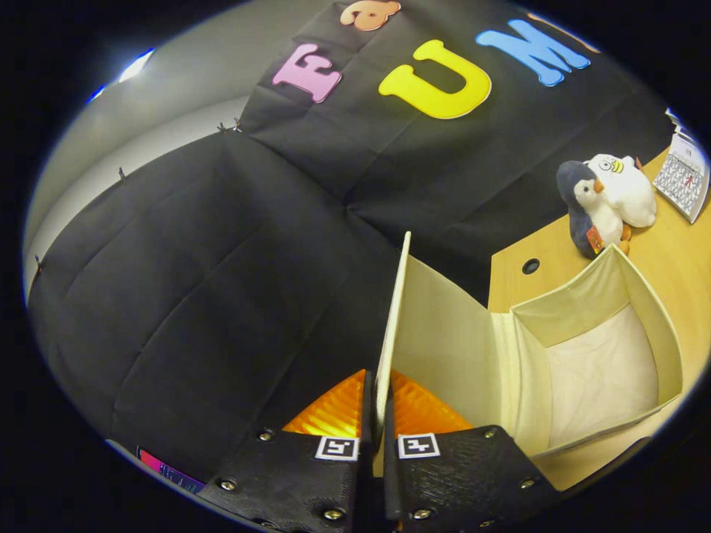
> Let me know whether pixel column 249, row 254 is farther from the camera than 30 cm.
Yep.
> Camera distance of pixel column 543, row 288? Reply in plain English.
Relative to the camera, pixel column 543, row 288 sits at a depth of 45.7 cm.
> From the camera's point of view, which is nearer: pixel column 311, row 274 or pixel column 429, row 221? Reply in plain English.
Between pixel column 311, row 274 and pixel column 429, row 221, the one more in the foreground is pixel column 311, row 274.
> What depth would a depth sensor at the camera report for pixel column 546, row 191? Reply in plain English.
The estimated depth of pixel column 546, row 191 from the camera is 49.2 cm.
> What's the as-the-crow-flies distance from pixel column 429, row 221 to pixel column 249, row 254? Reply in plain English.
The vector from pixel column 429, row 221 to pixel column 249, row 254 has a length of 53.1 cm.
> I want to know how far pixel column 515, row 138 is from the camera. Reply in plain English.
The distance between the lens and pixel column 515, row 138 is 44.2 cm.
